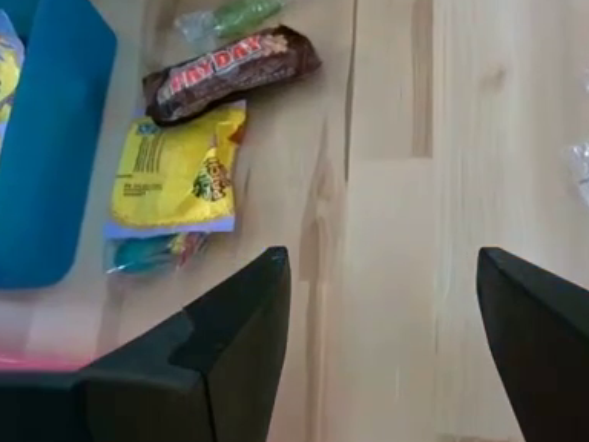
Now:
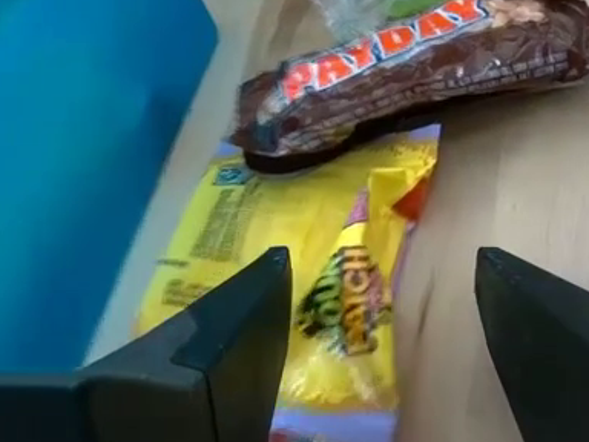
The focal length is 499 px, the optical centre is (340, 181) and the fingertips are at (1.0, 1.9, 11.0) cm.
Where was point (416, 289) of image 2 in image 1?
[242, 172]
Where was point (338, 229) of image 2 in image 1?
[204, 151]
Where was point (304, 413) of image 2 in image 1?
[200, 224]
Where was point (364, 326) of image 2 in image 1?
[219, 188]
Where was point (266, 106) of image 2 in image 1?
[161, 94]
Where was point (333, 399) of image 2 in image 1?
[211, 217]
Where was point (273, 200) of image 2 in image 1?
[171, 140]
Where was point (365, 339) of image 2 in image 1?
[221, 193]
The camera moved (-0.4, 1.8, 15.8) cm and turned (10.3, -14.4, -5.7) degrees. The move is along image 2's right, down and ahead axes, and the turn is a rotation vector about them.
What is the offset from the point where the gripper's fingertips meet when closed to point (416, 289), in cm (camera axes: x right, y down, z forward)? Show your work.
Match in image 1: (242, 172)
Lens distortion: small
Corrected for the turn = (242, 172) rotated by (-10.3, 14.4, 5.7) degrees = (365, 259)
Disparity in x = 365 − 416 = -51 px
Pixels from centre = 365 − 340 = 25 px
Depth = (focal length × move right − pixels from centre × move ahead) ÷ disparity = (499 × (-0.4) − 25 × 15.8) ÷ (-51) = (-199.6 − 395) ÷ (-51) = -594.6 ÷ (-51) = 11.7 cm
Right of the camera = (x − centre x) × depth ÷ focal length = (416 − 340) × 11.7 ÷ 499 = 1.8 cm
Down from the camera = (y − centre y) × depth ÷ focal length = (289 − 181) × 11.7 ÷ 499 = 2.5 cm
Offset = (right, down, depth) − fingertips = (1.8, 2.5, 11.7) − (1.0, 1.9, 11.0) = (0.8, 0.6, 0.7) cm
If I closed now, would that point be between the fingertips? yes
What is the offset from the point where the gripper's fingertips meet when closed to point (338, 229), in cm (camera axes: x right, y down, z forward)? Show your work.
Match in image 1: (204, 151)
Lens distortion: small
Corrected for the turn = (204, 151) rotated by (-10.3, 14.4, 5.7) degrees = (332, 234)
Disparity in x = 332 − 338 = -6 px, too small to triangulate
Depth ≈ 11.7 cm
Right of the camera = (x − centre x) × depth ÷ focal length = (338 − 340) × 11.7 ÷ 499 = 0.0 cm
Down from the camera = (y − centre y) × depth ÷ focal length = (229 − 181) × 11.7 ÷ 499 = 1.1 cm
Offset = (right, down, depth) − fingertips = (0.0, 1.1, 11.7) − (1.0, 1.9, 11.0) = (-1.0, -0.8, 0.7) cm
If I closed now, would that point be between the fingertips? maybe
